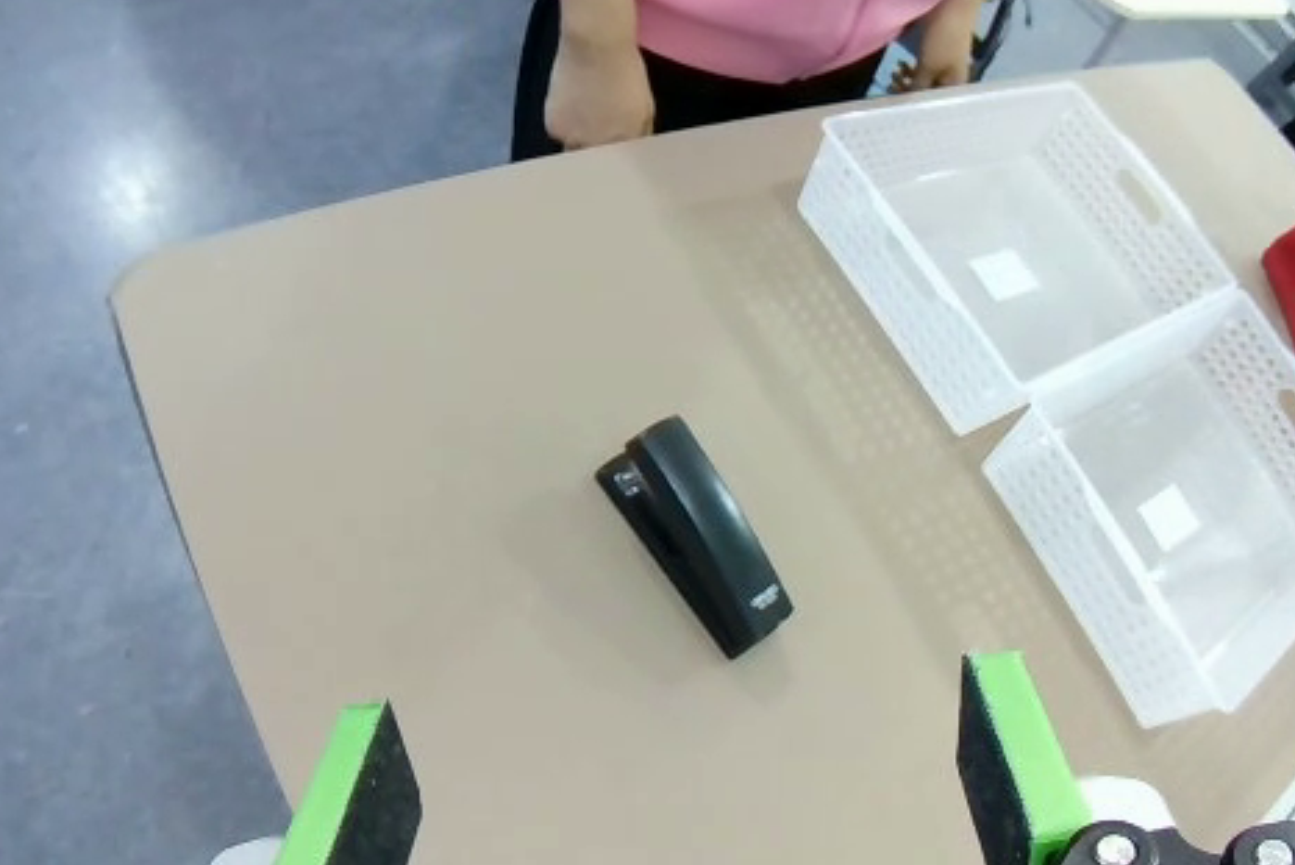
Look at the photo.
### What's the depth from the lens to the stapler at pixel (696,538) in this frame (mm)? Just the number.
466

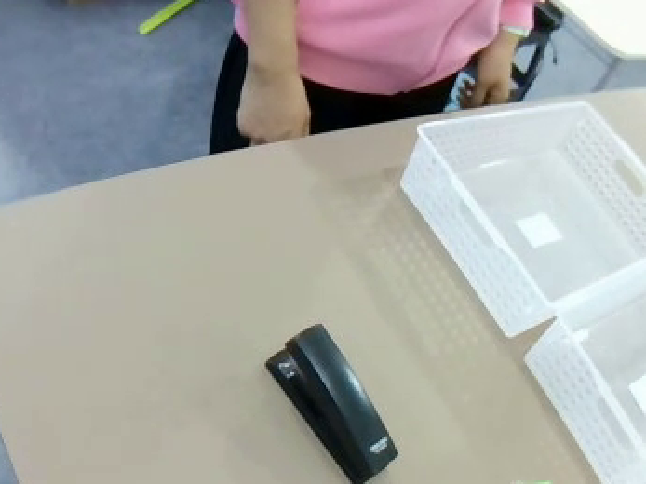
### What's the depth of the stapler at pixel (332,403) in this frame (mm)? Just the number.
466

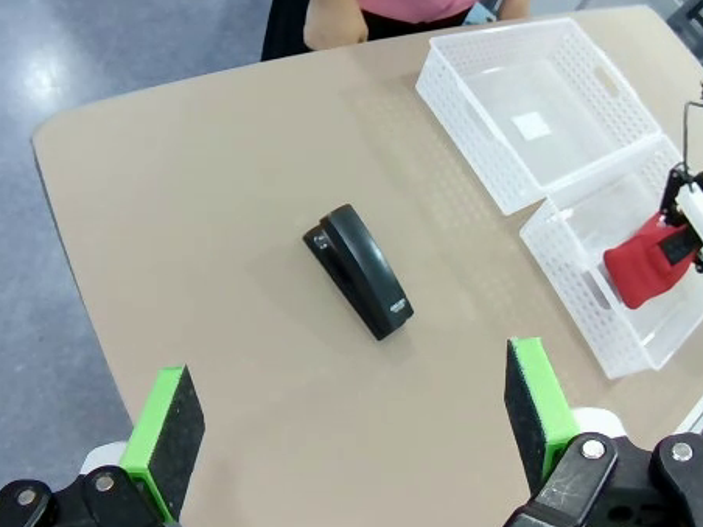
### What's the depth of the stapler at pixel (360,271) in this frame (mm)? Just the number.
465

